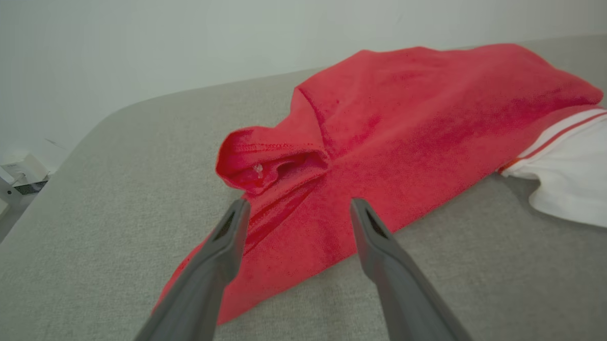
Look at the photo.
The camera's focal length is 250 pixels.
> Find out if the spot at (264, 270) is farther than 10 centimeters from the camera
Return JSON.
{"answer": true}
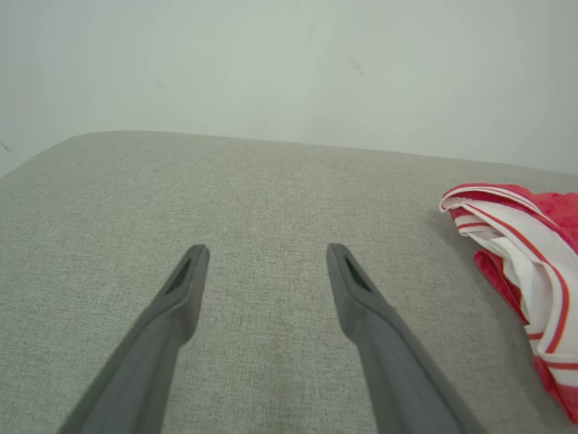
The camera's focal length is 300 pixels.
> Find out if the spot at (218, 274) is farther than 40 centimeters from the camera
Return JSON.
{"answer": false}
